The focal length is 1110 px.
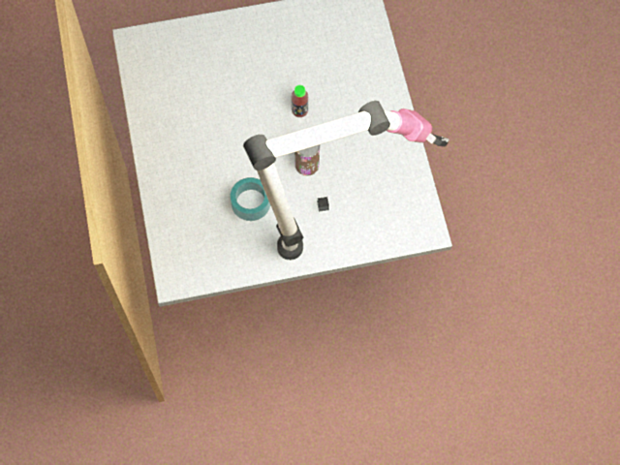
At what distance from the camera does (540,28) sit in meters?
4.230

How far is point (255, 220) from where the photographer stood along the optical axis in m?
2.935

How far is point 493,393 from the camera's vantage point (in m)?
3.676

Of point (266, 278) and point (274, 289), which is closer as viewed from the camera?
point (266, 278)

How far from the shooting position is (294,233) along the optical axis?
2.772m

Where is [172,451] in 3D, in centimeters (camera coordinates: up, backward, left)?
(-70.8, -359.3, 44.2)

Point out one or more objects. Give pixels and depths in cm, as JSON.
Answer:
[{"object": "can", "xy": [307, 161], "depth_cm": 290.2}]

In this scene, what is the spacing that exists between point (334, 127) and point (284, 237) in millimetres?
489

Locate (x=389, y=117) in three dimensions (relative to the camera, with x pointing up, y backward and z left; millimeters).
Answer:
(250, -2431, -174)

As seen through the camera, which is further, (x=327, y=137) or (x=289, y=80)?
(x=289, y=80)

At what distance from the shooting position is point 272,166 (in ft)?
7.855

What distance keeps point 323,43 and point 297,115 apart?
0.249 metres

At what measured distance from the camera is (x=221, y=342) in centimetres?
373.8

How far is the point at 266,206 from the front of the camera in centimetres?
290.8

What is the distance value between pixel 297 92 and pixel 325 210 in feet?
1.060

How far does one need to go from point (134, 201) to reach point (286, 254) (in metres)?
1.223

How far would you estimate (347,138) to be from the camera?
9.954 feet

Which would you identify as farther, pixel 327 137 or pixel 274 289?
pixel 274 289
